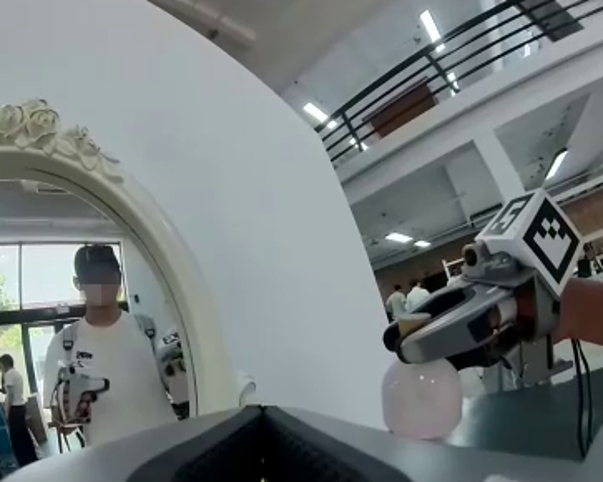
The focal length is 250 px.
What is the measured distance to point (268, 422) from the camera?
8.5 centimetres

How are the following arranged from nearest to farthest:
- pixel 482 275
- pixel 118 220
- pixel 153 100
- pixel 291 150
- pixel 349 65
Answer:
1. pixel 482 275
2. pixel 118 220
3. pixel 153 100
4. pixel 291 150
5. pixel 349 65

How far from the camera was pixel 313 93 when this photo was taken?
15.420 feet

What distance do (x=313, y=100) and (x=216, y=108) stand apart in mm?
4868

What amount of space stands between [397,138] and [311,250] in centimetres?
256.8

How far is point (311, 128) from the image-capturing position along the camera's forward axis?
1.177 m

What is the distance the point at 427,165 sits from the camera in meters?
2.631

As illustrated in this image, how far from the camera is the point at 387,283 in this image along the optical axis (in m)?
5.202

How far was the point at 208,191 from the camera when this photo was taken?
1.529ft

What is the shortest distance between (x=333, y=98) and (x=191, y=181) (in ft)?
17.253

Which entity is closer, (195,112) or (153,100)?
(153,100)

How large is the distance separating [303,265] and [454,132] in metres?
2.631

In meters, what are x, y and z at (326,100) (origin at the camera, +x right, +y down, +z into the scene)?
(0.544, -2.779, 4.874)

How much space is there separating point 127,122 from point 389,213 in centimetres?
432.7

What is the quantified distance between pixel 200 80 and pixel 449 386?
825mm

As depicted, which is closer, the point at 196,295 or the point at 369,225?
the point at 196,295

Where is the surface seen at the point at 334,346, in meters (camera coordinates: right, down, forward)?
(0.090, 0.263, 0.600)

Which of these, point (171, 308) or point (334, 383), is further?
point (334, 383)

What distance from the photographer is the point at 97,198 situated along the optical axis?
289 millimetres

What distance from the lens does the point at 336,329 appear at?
0.634 m

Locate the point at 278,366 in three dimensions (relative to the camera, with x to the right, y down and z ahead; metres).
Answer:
(-0.038, 0.231, 0.423)

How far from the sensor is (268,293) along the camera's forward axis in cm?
48.4

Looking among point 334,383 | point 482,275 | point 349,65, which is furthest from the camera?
point 349,65
